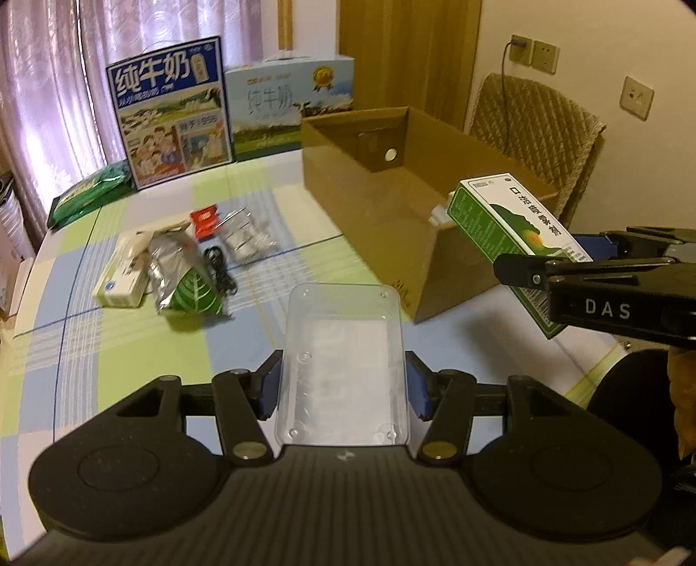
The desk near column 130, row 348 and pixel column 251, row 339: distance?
About 15.3 centimeters
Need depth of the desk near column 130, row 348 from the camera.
About 31.4 centimeters
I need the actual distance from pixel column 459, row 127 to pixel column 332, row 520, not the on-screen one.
About 119.1 centimeters
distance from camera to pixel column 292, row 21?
About 82.5 centimeters
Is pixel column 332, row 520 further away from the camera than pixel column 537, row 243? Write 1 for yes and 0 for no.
0
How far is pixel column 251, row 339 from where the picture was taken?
About 33.4 centimeters
